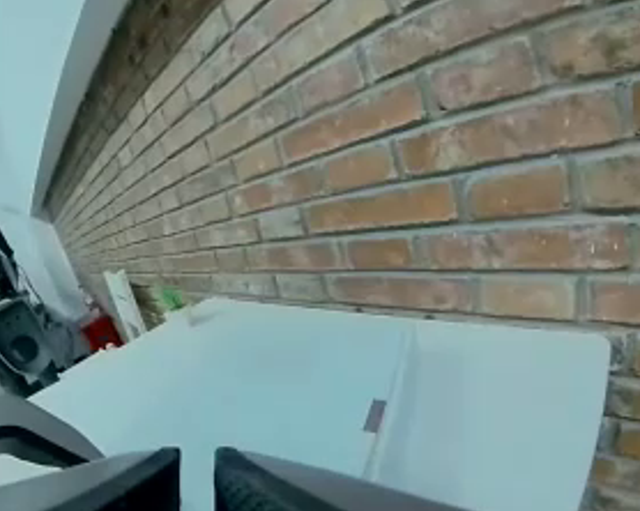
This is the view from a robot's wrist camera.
**Question:** Camera distance of the spot at (413, 325) in cm?
**Answer:** 49.2

**Question:** Is the spot at (61, 240) located more distant from the camera compared to the spot at (8, 113)?
**Answer:** yes

**Question:** What's the distance between the spot at (44, 431) and the spot at (8, 113) in cm?
**Answer:** 198.9

**Question:** Let me know the depth of the spot at (44, 431). Measure in cm.
**Answer:** 15.2

